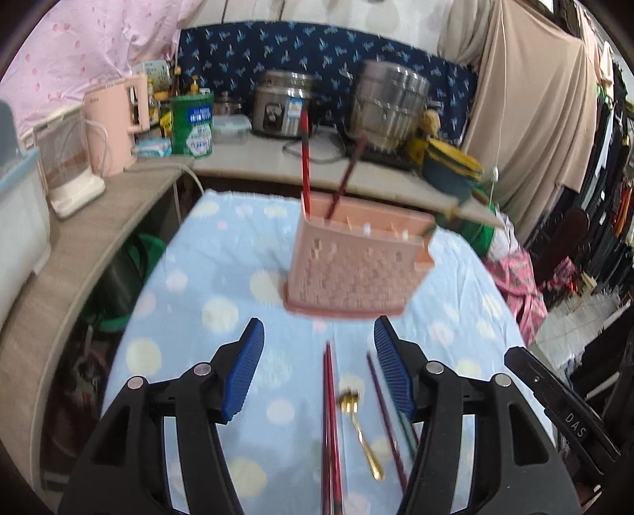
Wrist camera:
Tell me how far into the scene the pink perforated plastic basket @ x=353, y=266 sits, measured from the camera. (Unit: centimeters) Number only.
26.8

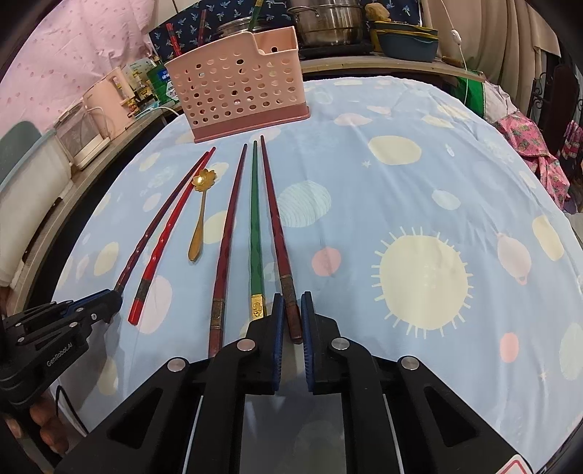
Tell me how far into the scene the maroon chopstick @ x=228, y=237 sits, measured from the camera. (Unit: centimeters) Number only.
16.6

